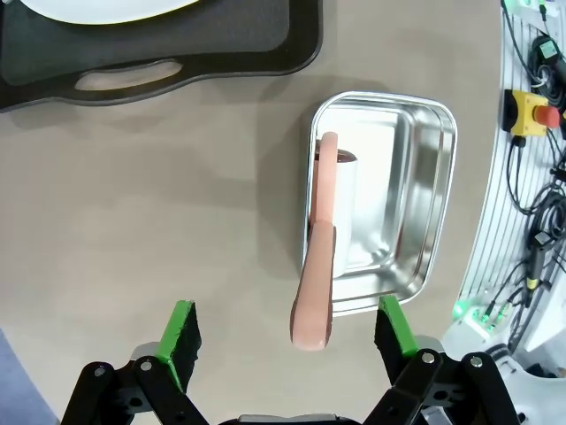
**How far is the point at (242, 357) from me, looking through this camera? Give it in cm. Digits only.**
34

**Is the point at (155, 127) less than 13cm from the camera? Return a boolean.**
false

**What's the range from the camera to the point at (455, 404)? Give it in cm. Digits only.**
9

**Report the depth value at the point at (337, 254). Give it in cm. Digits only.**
26

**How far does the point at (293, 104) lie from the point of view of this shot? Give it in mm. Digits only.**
250

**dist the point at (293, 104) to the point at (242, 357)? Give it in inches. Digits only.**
11

